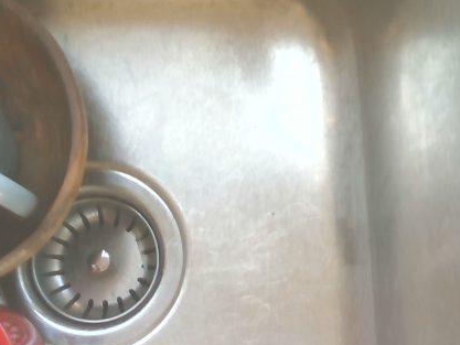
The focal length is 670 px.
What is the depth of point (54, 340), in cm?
39.4
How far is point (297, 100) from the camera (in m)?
0.407
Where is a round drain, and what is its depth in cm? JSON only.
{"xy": [97, 272], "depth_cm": 39.8}
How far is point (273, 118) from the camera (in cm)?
40.6
